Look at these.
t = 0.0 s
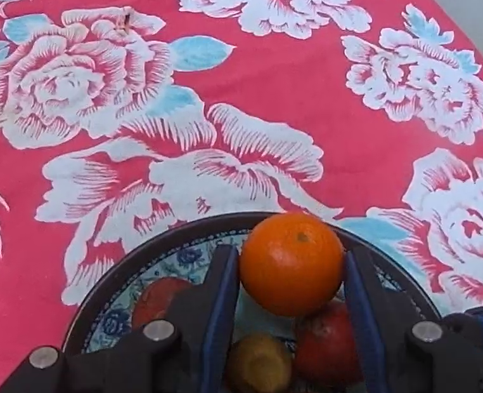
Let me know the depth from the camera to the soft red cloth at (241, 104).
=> 0.200 m
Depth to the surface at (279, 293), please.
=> 0.115 m
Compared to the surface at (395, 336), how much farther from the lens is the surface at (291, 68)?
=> 0.142 m
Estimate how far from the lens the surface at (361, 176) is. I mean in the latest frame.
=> 0.188 m
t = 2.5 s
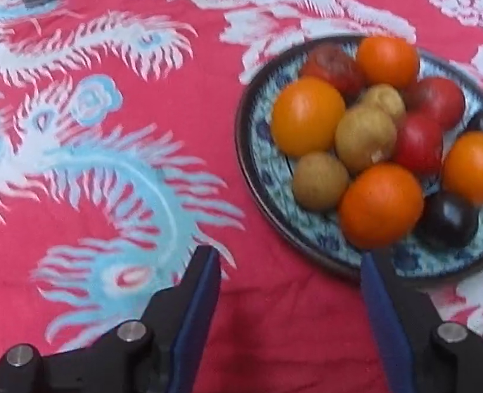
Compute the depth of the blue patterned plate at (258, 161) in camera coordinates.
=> 0.168 m
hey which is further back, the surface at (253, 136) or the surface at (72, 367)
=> the surface at (253, 136)
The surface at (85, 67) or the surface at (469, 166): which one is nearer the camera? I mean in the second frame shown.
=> the surface at (469, 166)
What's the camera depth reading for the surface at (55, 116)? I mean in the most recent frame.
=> 0.193 m
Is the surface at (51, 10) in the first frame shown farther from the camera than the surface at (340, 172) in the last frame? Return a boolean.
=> true
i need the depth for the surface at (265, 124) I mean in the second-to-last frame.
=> 0.196 m
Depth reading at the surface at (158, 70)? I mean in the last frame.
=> 0.212 m
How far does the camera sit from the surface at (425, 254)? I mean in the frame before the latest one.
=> 0.169 m
